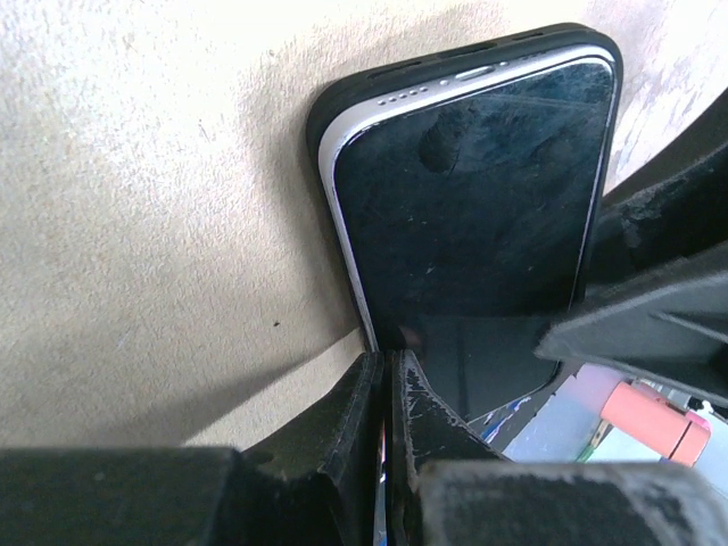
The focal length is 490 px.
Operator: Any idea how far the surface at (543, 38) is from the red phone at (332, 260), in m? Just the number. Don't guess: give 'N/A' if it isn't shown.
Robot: N/A
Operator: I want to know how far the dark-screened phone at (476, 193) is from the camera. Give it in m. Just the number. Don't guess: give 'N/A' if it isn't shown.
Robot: 0.122
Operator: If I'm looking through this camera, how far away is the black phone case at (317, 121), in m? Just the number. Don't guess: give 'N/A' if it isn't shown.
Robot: 0.105
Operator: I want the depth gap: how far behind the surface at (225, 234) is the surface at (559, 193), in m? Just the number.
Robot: 0.023
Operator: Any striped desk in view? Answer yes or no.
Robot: No.
